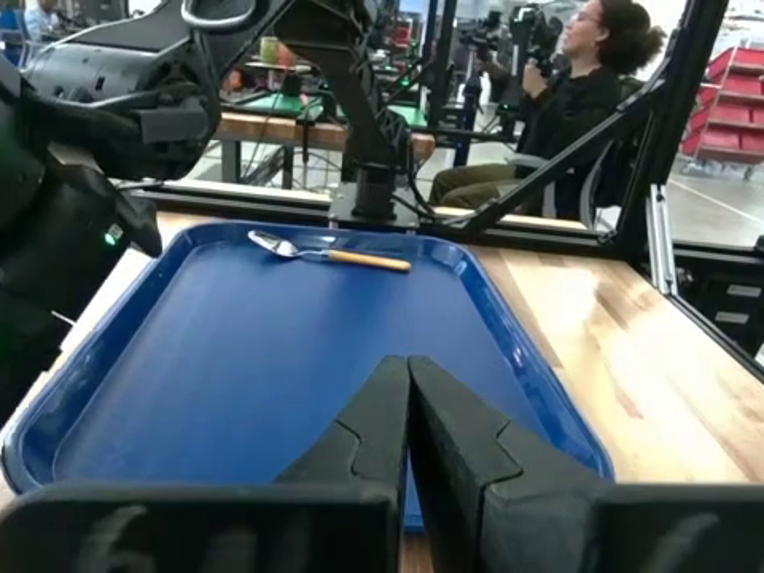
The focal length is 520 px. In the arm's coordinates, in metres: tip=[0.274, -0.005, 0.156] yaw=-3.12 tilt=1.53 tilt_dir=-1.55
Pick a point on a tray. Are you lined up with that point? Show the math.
Tray: at (330, 366)
Spot straight below the gripper: below the picture
Error right in the picture ≈ -0.022 m
Error up in the picture ≈ 0.263 m
Picture right, in the arm's axes = (cos(yaw), sin(yaw)) = (cos(-3.12), sin(-3.12)) = (-1.000, -0.022)
Picture up, in the arm's axes = (-sin(yaw), cos(yaw)) = (0.022, -1.000)
Move = error right × picture right + error up × picture up = -0.022 × (-1.000, -0.022) + 0.263 × (0.022, -1.000) = (0.028, -0.263) m
Target = tip + move = (0.274, -0.005) + (0.028, -0.263) = (0.302, -0.268) m
Distance to move = √(0.028² + (-0.263)²) = 0.264 m
Lined up (within 0.02 m)? 0.264 ≥ 0.02, so no
